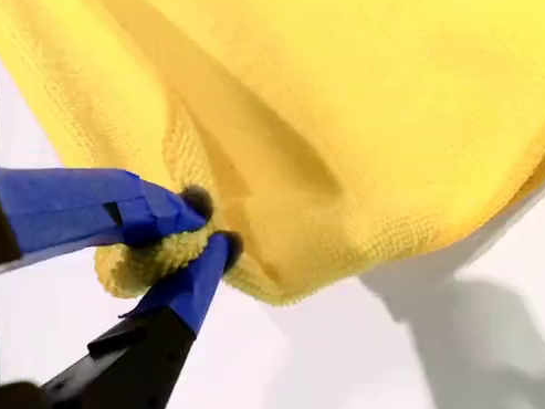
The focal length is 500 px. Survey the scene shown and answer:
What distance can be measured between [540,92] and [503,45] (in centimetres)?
1.9

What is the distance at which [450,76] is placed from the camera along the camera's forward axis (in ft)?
0.551

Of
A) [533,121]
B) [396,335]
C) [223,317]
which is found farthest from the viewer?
[223,317]

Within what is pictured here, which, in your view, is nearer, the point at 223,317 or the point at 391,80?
the point at 391,80

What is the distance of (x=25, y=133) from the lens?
0.483m

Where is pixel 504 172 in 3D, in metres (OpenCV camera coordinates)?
(0.071, -0.010, 0.156)

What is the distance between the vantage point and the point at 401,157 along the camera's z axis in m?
0.178

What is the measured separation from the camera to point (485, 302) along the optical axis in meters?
0.177

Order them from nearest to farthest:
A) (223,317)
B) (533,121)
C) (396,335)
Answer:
(533,121) → (396,335) → (223,317)

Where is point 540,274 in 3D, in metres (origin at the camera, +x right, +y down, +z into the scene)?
(0.086, 0.023, 0.164)

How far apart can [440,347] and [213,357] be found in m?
0.144

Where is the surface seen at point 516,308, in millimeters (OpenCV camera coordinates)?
(82, 35, 170)

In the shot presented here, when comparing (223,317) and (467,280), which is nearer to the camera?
(467,280)

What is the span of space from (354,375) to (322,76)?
0.129 meters

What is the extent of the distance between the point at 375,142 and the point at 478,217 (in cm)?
4.6

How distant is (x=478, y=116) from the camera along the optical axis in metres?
0.163

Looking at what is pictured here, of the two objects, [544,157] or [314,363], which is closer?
[544,157]

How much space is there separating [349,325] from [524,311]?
2.89 inches

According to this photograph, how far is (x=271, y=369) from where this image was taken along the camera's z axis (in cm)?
25.8

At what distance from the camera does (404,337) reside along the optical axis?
0.661 ft

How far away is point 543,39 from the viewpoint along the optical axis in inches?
5.85

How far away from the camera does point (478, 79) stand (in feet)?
0.532

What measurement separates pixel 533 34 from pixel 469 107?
0.028 meters
